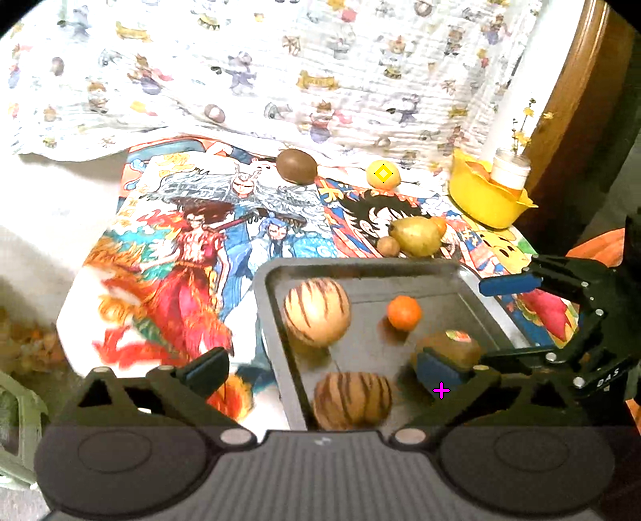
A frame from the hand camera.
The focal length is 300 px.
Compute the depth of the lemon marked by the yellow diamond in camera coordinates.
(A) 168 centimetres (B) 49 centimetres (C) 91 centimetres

B

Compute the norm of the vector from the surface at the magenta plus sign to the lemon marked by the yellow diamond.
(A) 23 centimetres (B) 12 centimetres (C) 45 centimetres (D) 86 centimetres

C

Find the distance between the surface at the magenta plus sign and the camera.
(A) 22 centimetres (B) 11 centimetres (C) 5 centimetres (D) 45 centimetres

B

